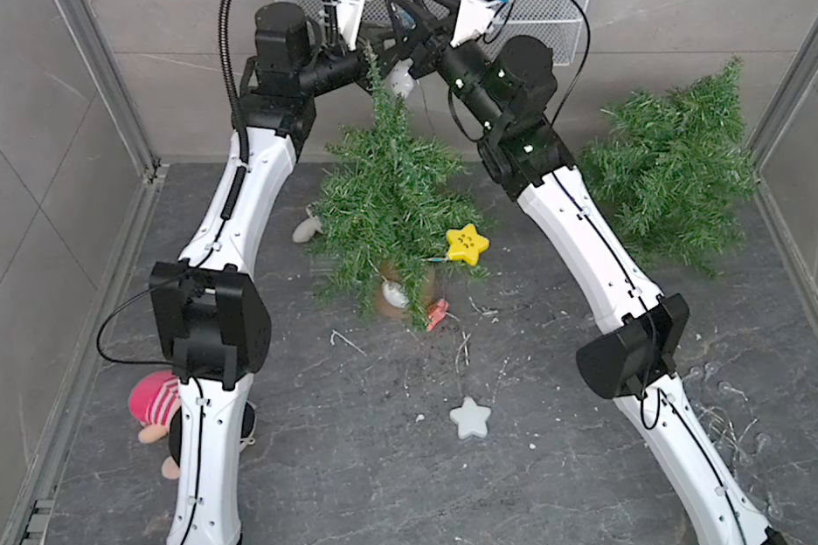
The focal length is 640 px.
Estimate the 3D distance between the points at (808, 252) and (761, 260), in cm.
11.7
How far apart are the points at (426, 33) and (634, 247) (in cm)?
45.8
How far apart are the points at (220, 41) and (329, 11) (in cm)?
14.0
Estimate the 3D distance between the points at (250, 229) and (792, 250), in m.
1.00
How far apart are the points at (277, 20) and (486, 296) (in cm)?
55.2
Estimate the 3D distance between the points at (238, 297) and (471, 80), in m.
0.35
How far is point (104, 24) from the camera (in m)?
1.04
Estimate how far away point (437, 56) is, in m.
0.73
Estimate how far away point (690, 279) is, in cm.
105.7
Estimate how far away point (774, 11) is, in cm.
102.9
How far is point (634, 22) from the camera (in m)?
1.05
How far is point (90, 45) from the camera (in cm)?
103.3
